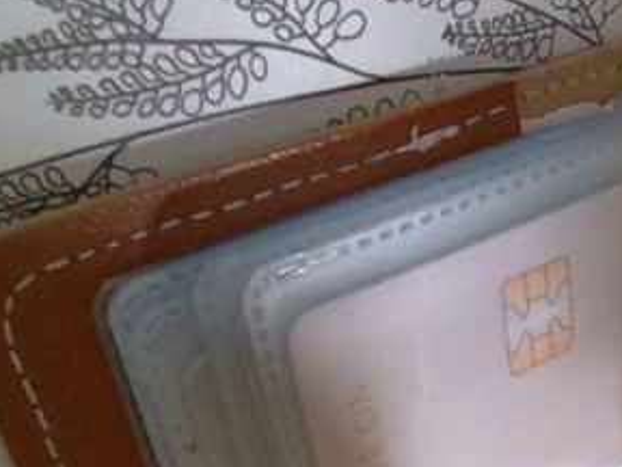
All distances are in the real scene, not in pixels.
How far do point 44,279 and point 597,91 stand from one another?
60mm

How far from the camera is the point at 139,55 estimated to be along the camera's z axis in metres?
0.07

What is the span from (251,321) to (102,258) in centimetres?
1.3

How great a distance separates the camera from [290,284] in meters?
0.07

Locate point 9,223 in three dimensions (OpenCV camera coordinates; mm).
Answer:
(-25, -1, 74)

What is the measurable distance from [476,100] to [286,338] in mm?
32

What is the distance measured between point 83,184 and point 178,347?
0.02 metres

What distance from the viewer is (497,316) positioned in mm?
82

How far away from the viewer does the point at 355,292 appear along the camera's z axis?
75mm

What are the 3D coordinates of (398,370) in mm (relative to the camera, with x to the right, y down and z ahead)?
(8, 13, 79)

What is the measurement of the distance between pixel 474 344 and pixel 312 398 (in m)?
0.02

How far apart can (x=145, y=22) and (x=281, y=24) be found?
1.2 cm

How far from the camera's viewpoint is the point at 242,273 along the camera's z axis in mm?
73

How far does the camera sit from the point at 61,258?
7.2 cm

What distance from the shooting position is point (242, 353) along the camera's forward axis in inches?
2.94

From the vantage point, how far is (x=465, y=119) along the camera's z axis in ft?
0.28

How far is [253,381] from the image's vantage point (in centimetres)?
7.5

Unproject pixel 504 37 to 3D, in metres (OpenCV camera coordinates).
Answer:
(0.021, -0.021, 0.091)
